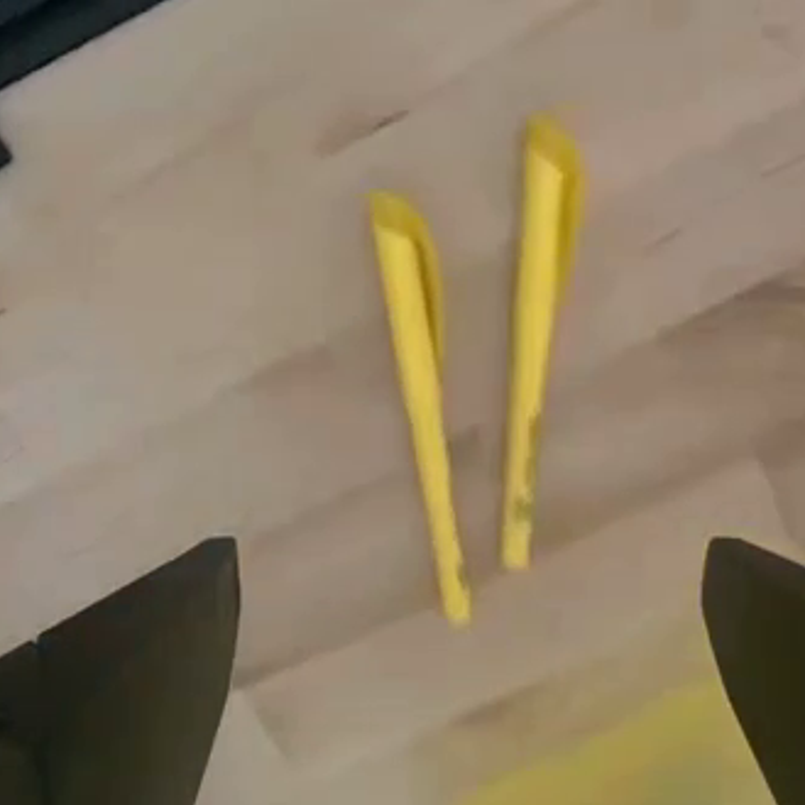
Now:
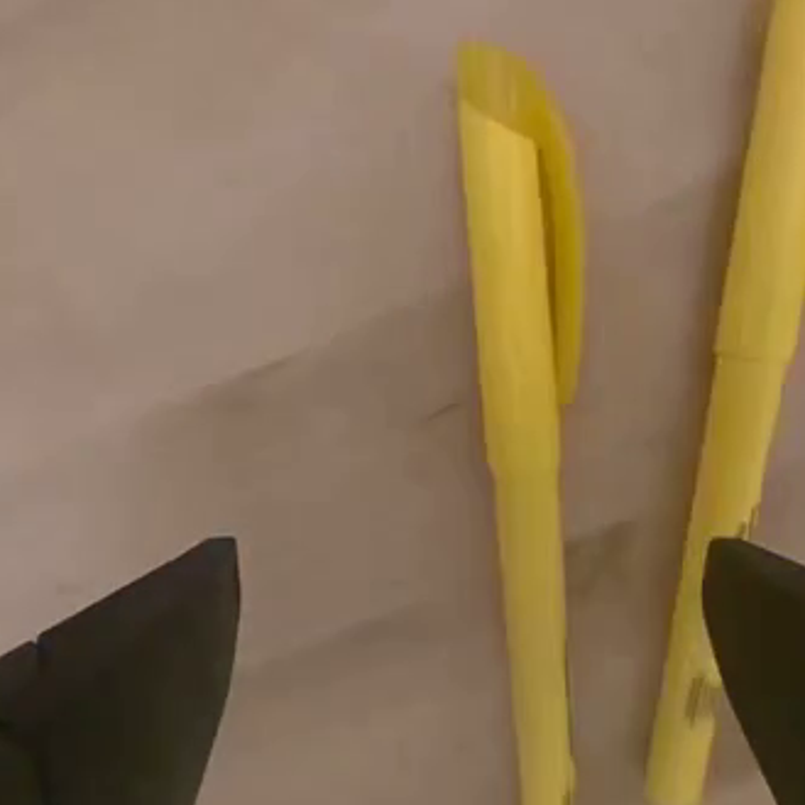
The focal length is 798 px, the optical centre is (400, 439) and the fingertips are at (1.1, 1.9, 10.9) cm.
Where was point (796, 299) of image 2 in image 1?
[548, 311]
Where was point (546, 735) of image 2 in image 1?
[445, 539]
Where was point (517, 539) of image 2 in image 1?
[422, 439]
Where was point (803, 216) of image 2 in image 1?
[547, 273]
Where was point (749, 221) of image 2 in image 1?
[523, 273]
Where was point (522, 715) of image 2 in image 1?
[432, 527]
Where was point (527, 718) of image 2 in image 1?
[435, 528]
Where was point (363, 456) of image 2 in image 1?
[339, 405]
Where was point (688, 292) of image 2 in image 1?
[502, 301]
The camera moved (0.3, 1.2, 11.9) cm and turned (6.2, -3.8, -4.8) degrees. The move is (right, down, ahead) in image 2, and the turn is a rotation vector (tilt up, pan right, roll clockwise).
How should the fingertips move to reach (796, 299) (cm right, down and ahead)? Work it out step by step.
Same point in image 1: (548, 311)
Lens distortion: small
With the camera's turn undone = (548, 311) rotated by (-6.2, 3.8, 4.8) degrees = (608, 412)
Disparity in x = 608 - 796 = -188 px
Pixels from centre = 608 - 400 = 208 px
Depth = (focal length * move right - pixels from centre * move ahead) / disparity = (798 * 0.3 - 208 * 11.9) / (-188) = (239.4 - 2475.2) / (-188) = -2235.8 / (-188) = 11.9 cm
Right of the camera = (x - centre x) * depth / focal length = (796 - 400) * 11.9 / 798 = 5.9 cm
Down from the camera = (y - centre y) * depth / focal length = (299 - 439) * 11.9 / 798 = -2.1 cm
Offset = (right, down, depth) - fingertips = (5.9, -2.1, 11.9) - (1.1, 1.9, 10.9) = (4.8, -4.0, 1.0) cm
Would closing now pinch that exact spot? no
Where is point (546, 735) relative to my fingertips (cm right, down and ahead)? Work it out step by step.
Same point in image 1: (445, 539)
Lens distortion: small
With the camera's turn undone = (445, 539) rotated by (-6.2, 3.8, 4.8) degrees = (487, 635)
Disparity in y = 635 - 735 = -100 px
Pixels from centre = 635 - 439 = 196 px
Depth = (focal length * move down - pixels from centre * move ahead) / disparity = (798 * 1.2 - 196 * 11.9) / (-100) = (957.6 - 2332.4) / (-100) = -1374.8 / (-100) = 13.7 cm
Right of the camera = (x - centre x) * depth / focal length = (546 - 400) * 13.7 / 798 = 2.5 cm
Down from the camera = (y - centre y) * depth / focal length = (735 - 439) * 13.7 / 798 = 5.1 cm
Offset = (right, down, depth) - fingertips = (2.5, 5.1, 13.7) - (1.1, 1.9, 10.9) = (1.4, 3.2, 2.8) cm
Would closing now pinch that exact spot? no
